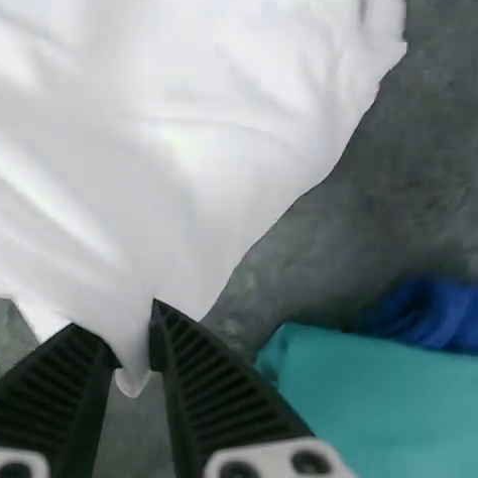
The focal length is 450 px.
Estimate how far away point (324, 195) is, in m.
0.228
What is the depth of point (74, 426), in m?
0.085
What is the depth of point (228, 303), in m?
0.242
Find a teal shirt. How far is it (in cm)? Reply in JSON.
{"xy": [346, 388], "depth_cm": 22.1}
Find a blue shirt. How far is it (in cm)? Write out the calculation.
Location: (432, 312)
Opposite edges: (424, 348), (432, 277)
Size in the image = √((432 − 424)² + (348 − 277)²) = 71 px
Actual size ≈ 3.3 cm
Distance = focal length × actual size ÷ size in the image = 450 × 3.3 ÷ 71 = 20.9 cm
